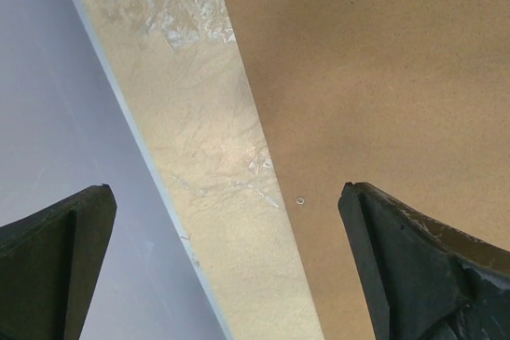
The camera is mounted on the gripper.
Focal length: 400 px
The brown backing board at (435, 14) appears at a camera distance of 7.2 inches.
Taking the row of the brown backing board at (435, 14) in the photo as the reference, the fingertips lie below it.
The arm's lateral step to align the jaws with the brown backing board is 3.7 inches right.
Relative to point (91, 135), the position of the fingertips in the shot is lower.
